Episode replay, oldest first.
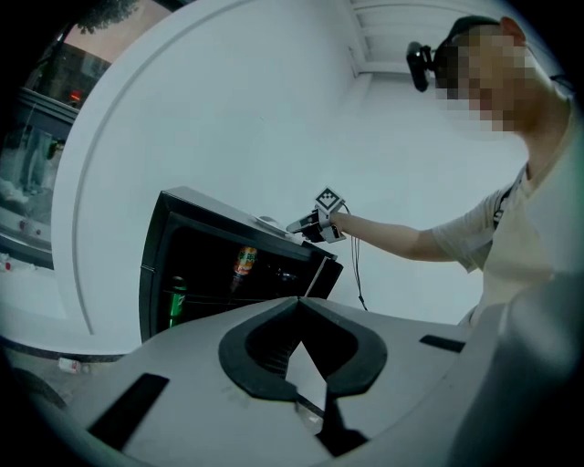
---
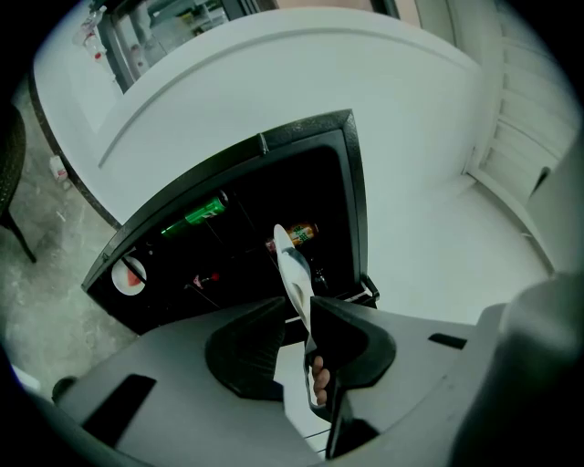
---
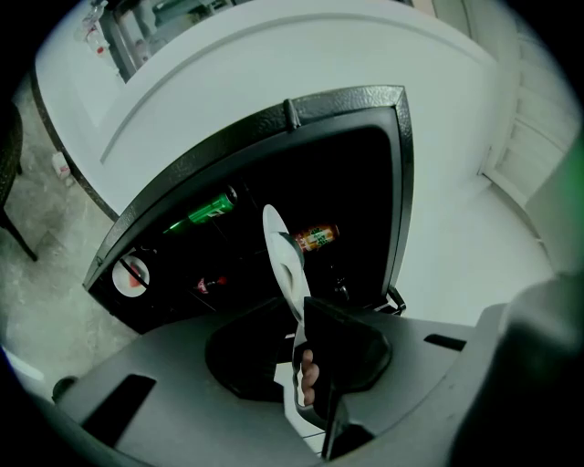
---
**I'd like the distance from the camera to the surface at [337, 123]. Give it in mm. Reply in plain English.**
It's about 84 mm away.

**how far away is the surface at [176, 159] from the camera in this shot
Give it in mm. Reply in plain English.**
I'd estimate 84 mm.

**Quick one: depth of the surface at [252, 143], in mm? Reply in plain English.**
I'd estimate 88 mm.

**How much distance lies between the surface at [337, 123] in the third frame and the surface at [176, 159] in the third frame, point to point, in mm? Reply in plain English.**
Looks like 130 mm.

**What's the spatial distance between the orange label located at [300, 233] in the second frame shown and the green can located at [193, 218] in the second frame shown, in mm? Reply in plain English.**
Somewhere around 285 mm.

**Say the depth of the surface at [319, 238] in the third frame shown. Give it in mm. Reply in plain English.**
Maybe 320 mm.

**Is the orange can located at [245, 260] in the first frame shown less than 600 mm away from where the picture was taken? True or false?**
True

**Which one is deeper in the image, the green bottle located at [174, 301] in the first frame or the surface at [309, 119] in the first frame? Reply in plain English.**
The surface at [309, 119] in the first frame sits farther back.

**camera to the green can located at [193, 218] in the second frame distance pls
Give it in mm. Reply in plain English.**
Close to 309 mm.

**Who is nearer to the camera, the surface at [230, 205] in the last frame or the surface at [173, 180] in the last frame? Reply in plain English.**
The surface at [173, 180] in the last frame is closest.

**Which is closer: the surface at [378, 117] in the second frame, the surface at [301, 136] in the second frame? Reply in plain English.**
the surface at [301, 136] in the second frame

